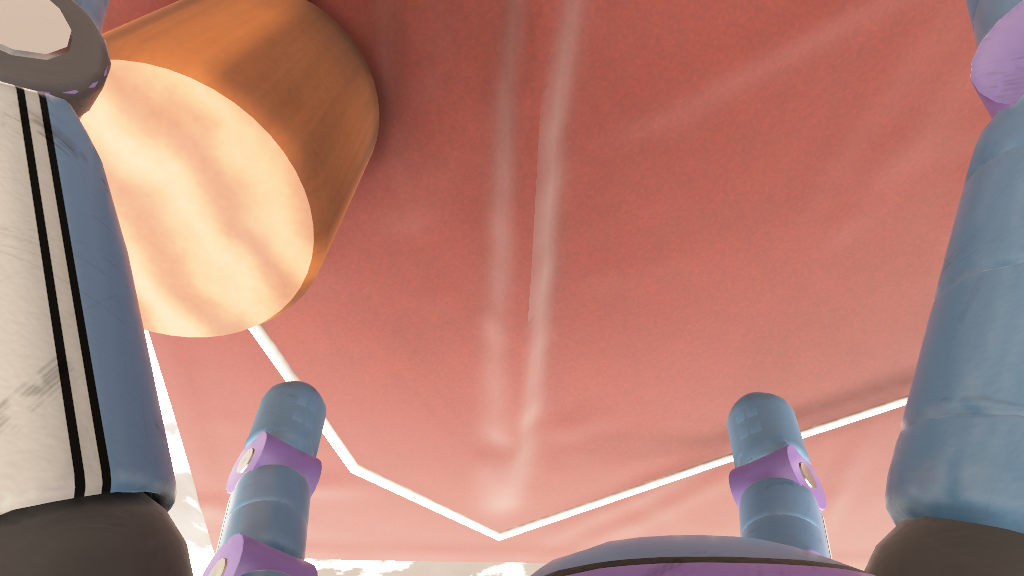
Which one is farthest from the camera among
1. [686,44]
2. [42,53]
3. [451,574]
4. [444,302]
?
[451,574]

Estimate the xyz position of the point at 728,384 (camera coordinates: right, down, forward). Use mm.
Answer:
(123, 55, 373)

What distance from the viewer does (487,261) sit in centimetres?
32.4

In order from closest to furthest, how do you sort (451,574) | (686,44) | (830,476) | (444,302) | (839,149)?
(686,44), (839,149), (444,302), (830,476), (451,574)

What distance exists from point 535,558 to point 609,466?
0.335ft

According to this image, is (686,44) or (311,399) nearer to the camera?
(311,399)

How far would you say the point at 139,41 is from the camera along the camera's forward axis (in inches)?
6.88

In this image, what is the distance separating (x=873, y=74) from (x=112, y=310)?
303mm

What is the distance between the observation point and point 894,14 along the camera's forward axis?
265 millimetres

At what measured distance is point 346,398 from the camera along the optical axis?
376mm

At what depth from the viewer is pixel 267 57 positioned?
0.658 ft

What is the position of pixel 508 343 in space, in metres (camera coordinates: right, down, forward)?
(-0.002, 0.029, 0.341)

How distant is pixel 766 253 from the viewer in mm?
326

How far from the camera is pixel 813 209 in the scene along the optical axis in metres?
0.313

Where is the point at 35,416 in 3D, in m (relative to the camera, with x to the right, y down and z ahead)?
(-0.038, 0.010, 0.052)

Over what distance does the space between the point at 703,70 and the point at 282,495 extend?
22.6 centimetres

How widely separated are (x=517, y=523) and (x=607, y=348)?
156 millimetres

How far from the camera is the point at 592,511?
16.99 inches

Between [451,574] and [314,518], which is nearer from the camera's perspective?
[314,518]

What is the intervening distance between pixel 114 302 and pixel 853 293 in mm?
350

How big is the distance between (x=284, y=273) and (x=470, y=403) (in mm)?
193

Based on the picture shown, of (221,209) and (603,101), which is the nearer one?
(221,209)

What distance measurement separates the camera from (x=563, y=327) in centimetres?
34.9
